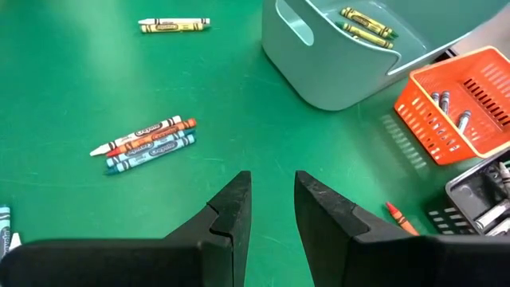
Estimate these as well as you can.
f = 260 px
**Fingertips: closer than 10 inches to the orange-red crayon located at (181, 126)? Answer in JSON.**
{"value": true}

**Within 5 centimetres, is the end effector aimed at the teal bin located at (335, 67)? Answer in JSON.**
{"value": false}

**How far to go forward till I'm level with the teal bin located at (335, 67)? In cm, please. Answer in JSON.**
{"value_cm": 15.1}

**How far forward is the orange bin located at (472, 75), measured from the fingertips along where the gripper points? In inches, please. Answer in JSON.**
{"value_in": 10.4}

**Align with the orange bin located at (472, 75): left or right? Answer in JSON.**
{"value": "right"}

